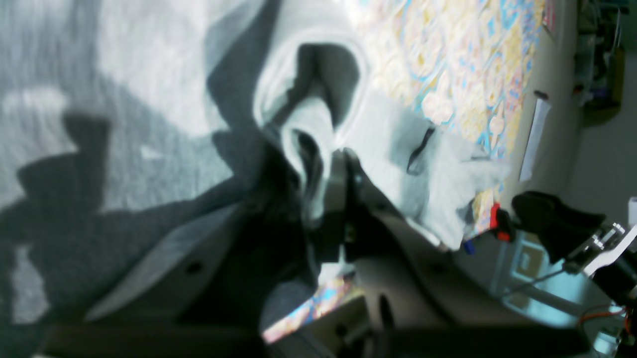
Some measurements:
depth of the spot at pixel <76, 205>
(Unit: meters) Its depth is about 0.123 meters.
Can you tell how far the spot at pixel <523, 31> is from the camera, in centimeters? 53.4 centimeters, roughly.
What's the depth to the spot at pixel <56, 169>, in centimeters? It's 11.6 centimeters away.
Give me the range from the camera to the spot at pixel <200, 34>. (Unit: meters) I'd estimate 0.141 meters.
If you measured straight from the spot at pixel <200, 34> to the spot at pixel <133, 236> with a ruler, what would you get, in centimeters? approx 11.2 centimeters
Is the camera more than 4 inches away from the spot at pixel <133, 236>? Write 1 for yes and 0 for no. 1
